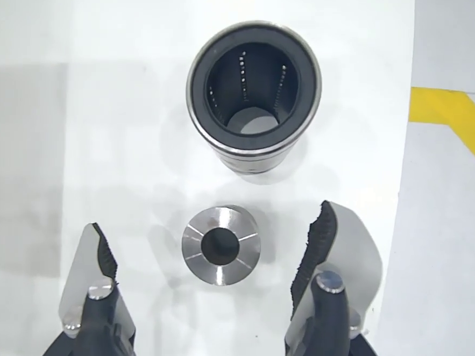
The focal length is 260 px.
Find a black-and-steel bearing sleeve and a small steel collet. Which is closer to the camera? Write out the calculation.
Black-and-steel bearing sleeve: at (254, 104), depth ~ 15.6 cm
Small steel collet: at (219, 253), depth ~ 12.4 cm
Comparison: 12.4 < 15.6
Answer: small steel collet
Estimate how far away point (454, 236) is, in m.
0.689
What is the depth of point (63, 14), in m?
0.177
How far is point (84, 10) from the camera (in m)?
0.174
